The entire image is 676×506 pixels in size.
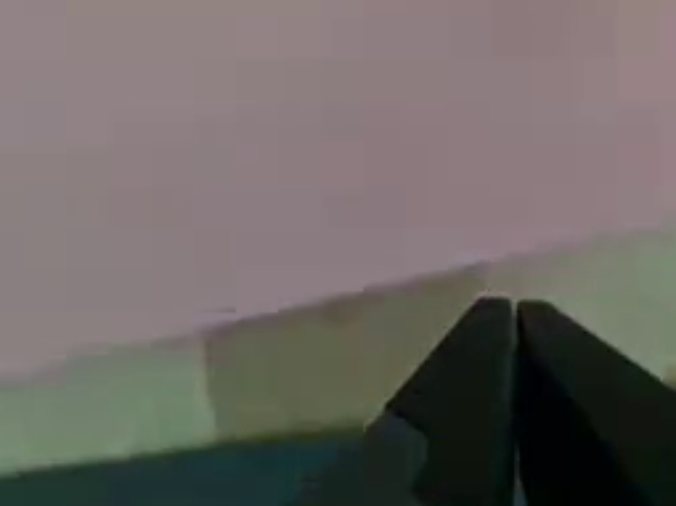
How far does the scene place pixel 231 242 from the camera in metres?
0.138

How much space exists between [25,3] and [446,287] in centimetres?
7.7

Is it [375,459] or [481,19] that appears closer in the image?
[375,459]

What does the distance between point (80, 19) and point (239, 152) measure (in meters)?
0.031

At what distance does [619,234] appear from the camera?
132 millimetres

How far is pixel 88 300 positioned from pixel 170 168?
0.024 m

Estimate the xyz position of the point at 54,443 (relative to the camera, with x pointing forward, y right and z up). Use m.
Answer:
(0.144, -0.044, -0.030)

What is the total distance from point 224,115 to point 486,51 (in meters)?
0.042

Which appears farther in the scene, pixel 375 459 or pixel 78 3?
pixel 78 3

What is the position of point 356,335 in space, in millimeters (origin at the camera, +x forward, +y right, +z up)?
(138, 3, -13)

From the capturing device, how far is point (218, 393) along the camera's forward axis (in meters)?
0.141

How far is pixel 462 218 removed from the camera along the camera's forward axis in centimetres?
13.4

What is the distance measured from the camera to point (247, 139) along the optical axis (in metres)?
0.136

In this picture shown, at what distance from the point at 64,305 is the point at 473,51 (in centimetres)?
7.5

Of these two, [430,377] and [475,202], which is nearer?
[430,377]

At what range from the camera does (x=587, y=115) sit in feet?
0.428

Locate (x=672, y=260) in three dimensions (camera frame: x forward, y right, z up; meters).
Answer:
(0.132, 0.053, -0.001)

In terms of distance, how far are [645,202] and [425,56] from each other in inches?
1.62

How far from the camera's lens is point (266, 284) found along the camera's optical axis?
13.8 cm

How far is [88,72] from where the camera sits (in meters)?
0.137

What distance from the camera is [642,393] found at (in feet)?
0.249
